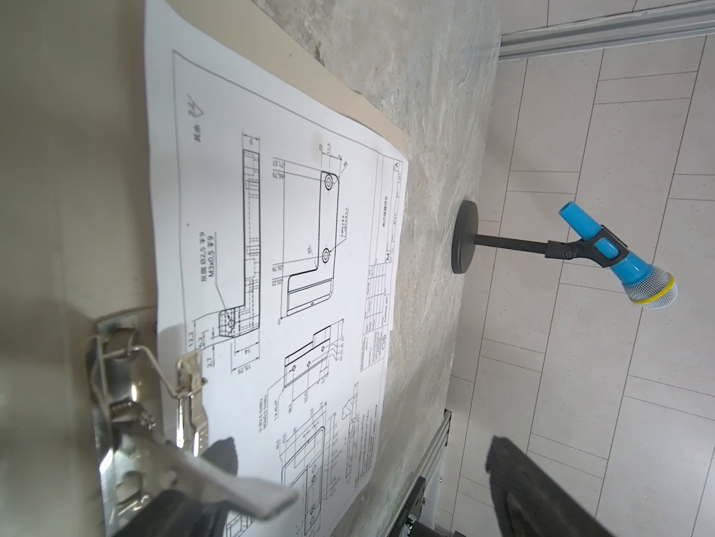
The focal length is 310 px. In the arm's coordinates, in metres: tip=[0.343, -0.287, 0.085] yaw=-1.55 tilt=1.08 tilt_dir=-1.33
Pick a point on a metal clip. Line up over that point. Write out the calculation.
Metal clip: pixel (139, 389)
Where the gripper would land: (206, 383)
Offset right in the image ≈ -0.024 m
Offset up in the image ≈ 0.011 m
Image right, in the arm's axes = (cos(yaw), sin(yaw)) = (cos(-1.55), sin(-1.55)) = (0.021, -1.000)
Image up, in the arm's axes = (-sin(yaw), cos(yaw)) = (1.000, 0.021)
Move = offset right × image right + offset up × image up = -0.024 × (0.021, -1.000) + 0.011 × (1.000, 0.021) = (0.010, 0.024) m
Goal = tip + move = (0.343, -0.287) + (0.010, 0.024) = (0.353, -0.263) m
Length of the move = √(0.010² + 0.024²) = 0.026 m
Lined up already (within 0.02 m)? 0.026 ≥ 0.02, so no
